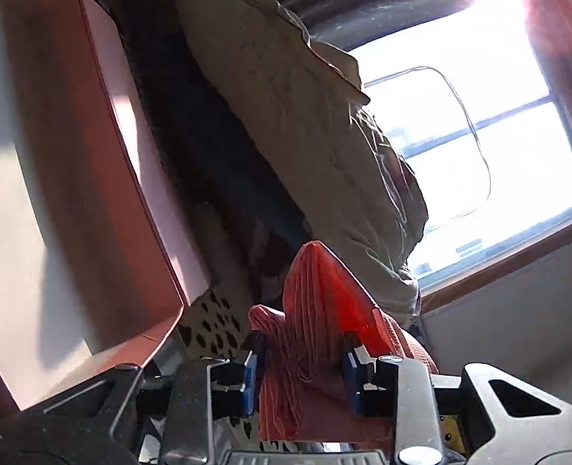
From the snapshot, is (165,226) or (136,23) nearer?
(165,226)

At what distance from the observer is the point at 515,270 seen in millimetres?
1882

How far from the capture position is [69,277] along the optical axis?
0.279 m

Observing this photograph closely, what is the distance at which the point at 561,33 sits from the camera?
1617 mm

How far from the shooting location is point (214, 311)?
55.6 cm

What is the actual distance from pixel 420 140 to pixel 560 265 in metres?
1.073

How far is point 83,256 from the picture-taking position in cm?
30.4

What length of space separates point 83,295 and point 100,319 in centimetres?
2.4

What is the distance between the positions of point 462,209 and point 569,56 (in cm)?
112.0

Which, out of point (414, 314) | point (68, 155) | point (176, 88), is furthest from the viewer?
point (414, 314)

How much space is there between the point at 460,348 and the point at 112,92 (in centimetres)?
209.1

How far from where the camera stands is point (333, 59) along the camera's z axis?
768mm

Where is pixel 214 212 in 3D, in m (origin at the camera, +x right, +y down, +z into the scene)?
(-0.120, -0.033, 0.671)

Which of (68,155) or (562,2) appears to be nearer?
(68,155)

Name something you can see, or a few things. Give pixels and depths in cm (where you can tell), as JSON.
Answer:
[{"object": "folded red shopping bag", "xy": [315, 316], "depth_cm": 13.4}, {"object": "bright window", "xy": [467, 145]}]

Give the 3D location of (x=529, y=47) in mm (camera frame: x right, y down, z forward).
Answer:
(1347, -1055, 1765)

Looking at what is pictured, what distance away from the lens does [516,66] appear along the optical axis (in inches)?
70.99

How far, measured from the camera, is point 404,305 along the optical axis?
29.26 inches
